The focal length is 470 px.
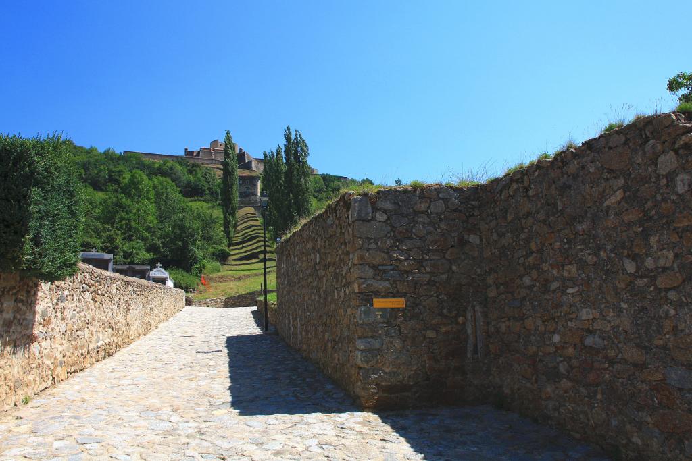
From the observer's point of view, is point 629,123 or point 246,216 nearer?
point 629,123

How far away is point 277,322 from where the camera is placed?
14.8m

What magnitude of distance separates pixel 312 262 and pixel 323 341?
5.29ft

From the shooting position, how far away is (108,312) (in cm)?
1084

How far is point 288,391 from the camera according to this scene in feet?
23.7

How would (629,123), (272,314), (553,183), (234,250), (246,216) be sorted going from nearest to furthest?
(629,123)
(553,183)
(272,314)
(234,250)
(246,216)

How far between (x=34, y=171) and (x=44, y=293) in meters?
2.03

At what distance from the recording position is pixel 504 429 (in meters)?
4.99

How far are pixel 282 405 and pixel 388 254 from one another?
251 cm

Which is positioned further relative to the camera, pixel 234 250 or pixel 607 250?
pixel 234 250

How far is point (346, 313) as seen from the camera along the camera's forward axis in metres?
6.62

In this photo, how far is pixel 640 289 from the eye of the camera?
149 inches

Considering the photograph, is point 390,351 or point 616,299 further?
point 390,351

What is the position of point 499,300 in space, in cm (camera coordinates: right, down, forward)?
(195, 89, 592)

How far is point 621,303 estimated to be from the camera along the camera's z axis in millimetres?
3961

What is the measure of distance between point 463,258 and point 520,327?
1.24 metres

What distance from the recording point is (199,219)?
55.7 m

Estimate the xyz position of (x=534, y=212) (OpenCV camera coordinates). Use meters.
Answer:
(2.09, -0.20, 5.18)

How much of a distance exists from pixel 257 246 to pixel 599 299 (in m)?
54.9

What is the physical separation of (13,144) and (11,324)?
7.45 feet

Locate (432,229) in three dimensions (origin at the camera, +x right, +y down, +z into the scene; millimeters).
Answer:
(1164, -9, 6316)

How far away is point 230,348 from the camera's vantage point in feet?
39.9

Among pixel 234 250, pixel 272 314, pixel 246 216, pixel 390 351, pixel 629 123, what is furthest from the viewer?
pixel 246 216
